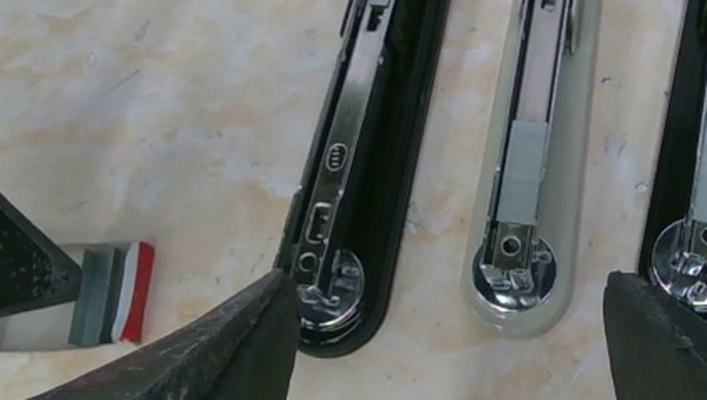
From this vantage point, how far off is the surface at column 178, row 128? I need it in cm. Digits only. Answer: 31.0
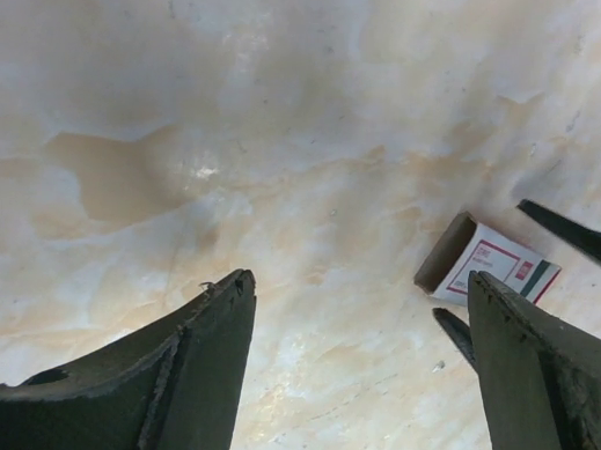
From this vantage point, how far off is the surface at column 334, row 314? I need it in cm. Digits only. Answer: 20.7
